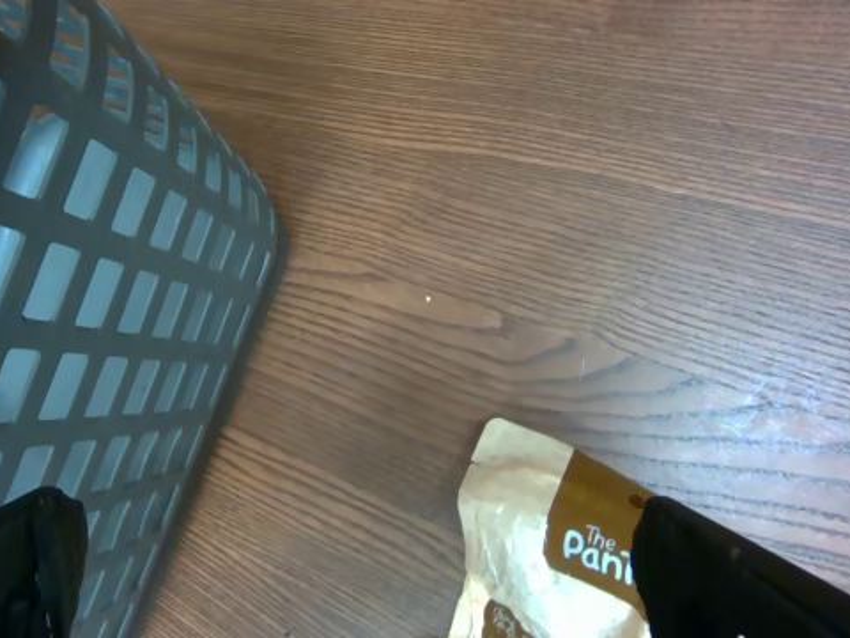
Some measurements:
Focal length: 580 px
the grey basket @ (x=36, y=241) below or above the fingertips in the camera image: above
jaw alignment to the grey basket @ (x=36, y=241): 3.8 in to the left, 0.6 in up
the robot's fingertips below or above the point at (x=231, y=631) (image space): above
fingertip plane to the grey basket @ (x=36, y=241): 3.8 in
